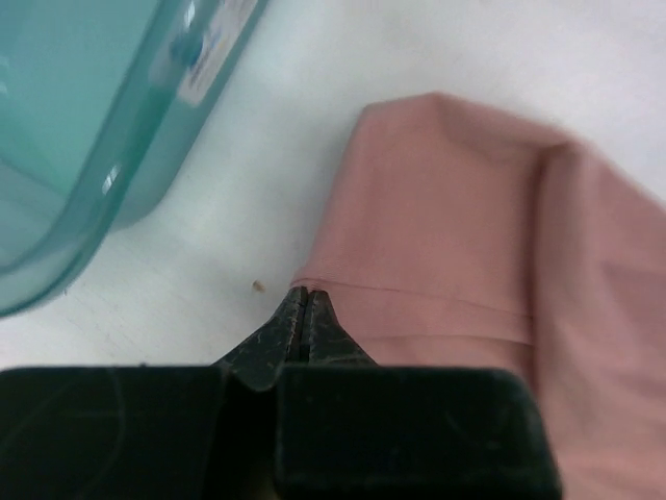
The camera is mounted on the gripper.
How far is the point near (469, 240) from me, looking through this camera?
About 17.8 centimeters
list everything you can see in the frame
A pink piece of fabric, a translucent teal container, a tiny brown speck, a white surface and the black gripper.
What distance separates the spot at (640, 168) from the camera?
About 16.3 centimeters
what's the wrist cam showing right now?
A close-up of the dark gripper tips at the edge of a folded pink cloth on a white surface, with part of a translucent teal container at the upper left.
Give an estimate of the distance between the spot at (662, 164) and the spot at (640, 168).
About 0.8 centimeters
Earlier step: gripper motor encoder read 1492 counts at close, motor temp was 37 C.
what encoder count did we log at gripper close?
1492 counts
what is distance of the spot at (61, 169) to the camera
About 22.0 centimeters
